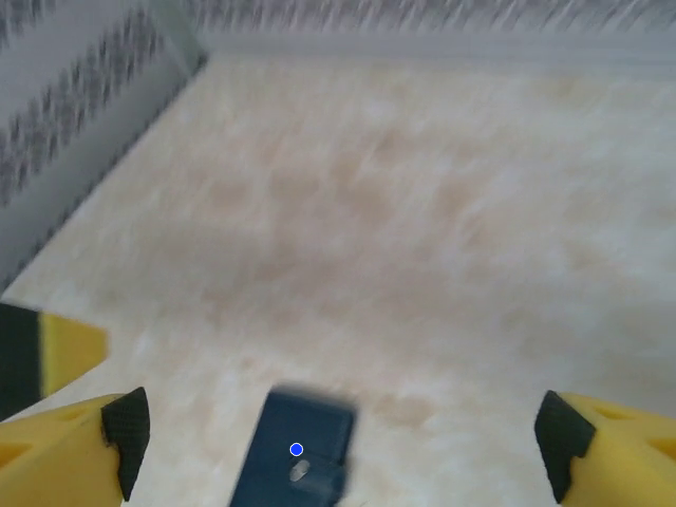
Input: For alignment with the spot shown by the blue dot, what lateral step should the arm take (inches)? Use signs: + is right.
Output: -1.2
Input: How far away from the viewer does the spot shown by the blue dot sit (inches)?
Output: 12.2
